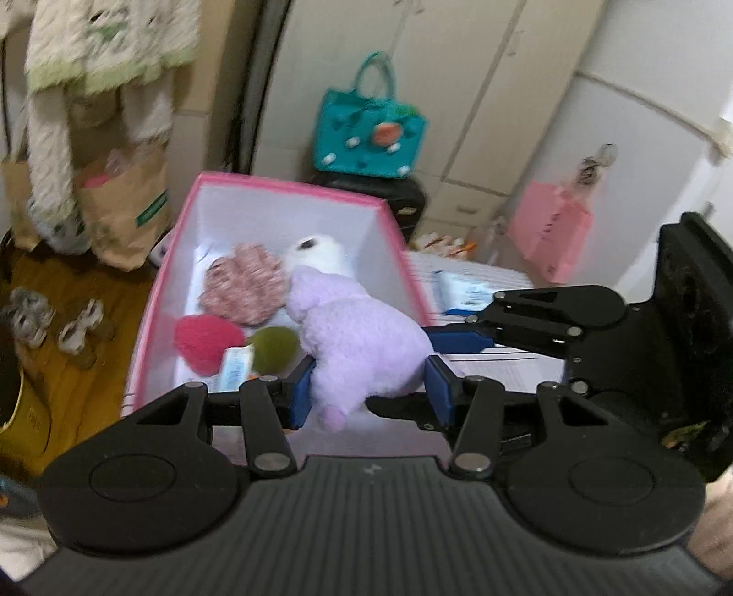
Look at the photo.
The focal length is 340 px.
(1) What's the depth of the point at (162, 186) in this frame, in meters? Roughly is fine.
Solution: 0.94
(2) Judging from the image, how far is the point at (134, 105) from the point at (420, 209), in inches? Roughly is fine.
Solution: 38
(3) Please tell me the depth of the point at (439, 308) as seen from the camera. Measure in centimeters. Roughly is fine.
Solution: 45
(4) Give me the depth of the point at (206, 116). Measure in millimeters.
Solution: 968
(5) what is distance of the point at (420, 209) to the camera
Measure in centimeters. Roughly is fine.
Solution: 105
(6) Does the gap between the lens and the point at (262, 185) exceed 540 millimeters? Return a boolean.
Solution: false
